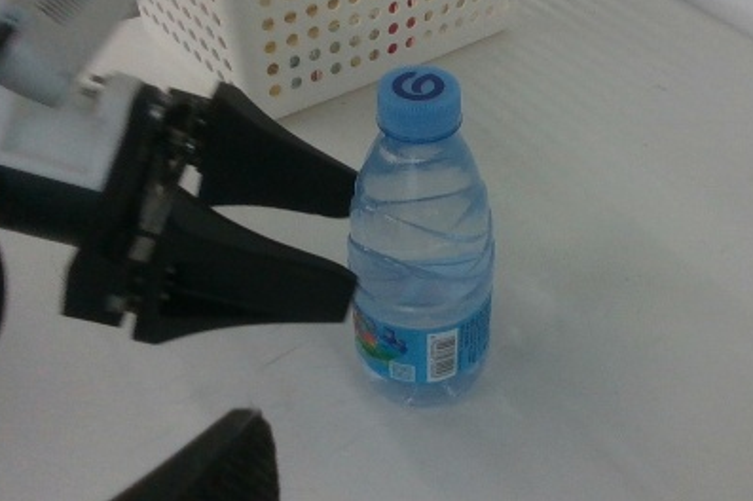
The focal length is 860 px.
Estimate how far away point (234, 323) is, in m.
0.31
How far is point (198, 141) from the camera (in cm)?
36.1
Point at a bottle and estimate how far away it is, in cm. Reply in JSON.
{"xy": [422, 238], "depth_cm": 33.1}
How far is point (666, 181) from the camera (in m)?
0.56
